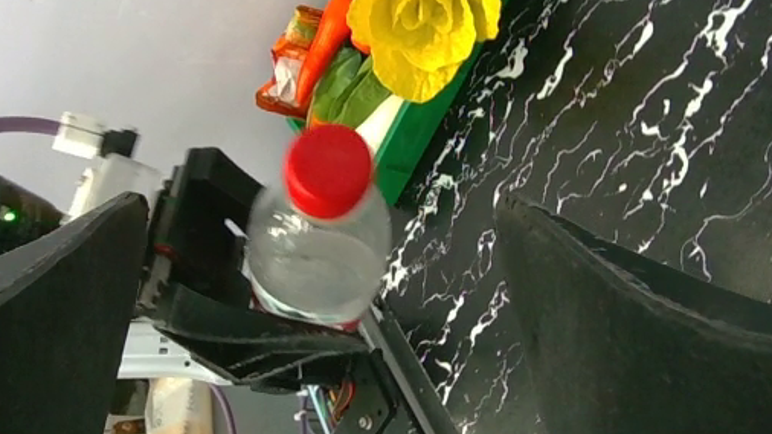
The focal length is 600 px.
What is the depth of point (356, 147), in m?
0.209
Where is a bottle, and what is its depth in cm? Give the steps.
Pixel: (319, 231)
Edges: (253, 206), (391, 240)
Span in the image = sqrt((391 - 253)^2 + (240 - 206)^2) = 142 px
Real span: about 6.3 cm
Distance from the camera = focal length * real span / span in the image = 600 * 6.3 / 142 = 26.6 cm
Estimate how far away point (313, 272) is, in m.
0.258
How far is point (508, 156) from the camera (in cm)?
56.0
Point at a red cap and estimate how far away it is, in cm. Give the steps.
Pixel: (330, 161)
Edges: (328, 126), (328, 219)
Span in the image = 219 - 126 = 93 px
Real span: about 3.2 cm
Distance from the camera = focal length * real span / span in the image = 600 * 3.2 / 93 = 20.6 cm
